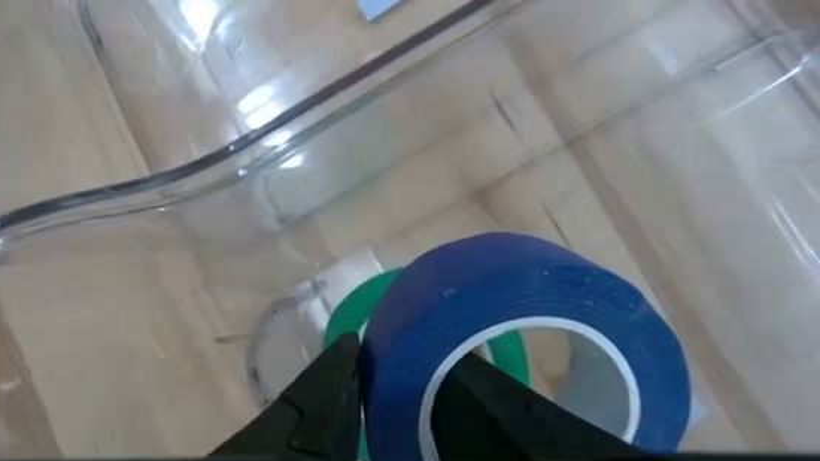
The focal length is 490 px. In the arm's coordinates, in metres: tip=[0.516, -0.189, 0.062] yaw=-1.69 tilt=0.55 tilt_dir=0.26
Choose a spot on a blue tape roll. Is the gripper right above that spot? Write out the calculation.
Blue tape roll: at (538, 305)
Spot straight below the gripper: (398, 352)
Offset right in the picture ≈ 0.028 m
Offset up in the picture ≈ 0.009 m
Picture right, in the arm's axes = (cos(yaw), sin(yaw)) = (cos(-1.69), sin(-1.69)) = (-0.119, -0.993)
Picture up, in the arm's axes = (-sin(yaw), cos(yaw)) = (0.993, -0.119)
Move = offset right * picture right + offset up * picture up = 0.028 * (-0.119, -0.993) + 0.009 * (0.993, -0.119) = (0.006, -0.029) m
Goal = tip + move = (0.516, -0.189) + (0.006, -0.029) = (0.522, -0.218) m
Length of the move = sqrt(0.006^2 + (-0.029)^2) = 0.030 m
Lined up (within 0.02 m)? 0.030 >= 0.02, so no
